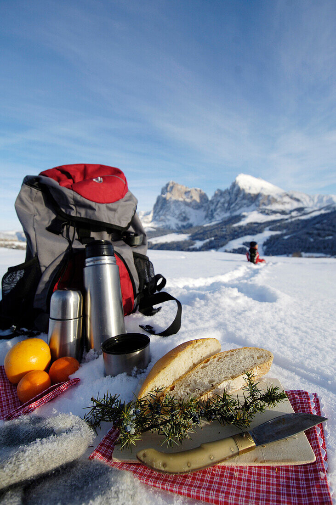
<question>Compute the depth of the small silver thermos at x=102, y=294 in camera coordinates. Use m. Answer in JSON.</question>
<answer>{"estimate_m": 0.620}</answer>
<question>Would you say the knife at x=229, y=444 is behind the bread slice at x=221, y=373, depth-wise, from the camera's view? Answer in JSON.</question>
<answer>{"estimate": false}</answer>
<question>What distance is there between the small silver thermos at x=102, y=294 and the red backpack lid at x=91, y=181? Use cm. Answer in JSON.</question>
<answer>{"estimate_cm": 33.0}</answer>
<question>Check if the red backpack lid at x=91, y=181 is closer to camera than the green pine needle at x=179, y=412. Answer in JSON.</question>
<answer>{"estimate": false}</answer>
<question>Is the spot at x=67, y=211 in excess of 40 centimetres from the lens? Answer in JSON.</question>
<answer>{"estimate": true}</answer>
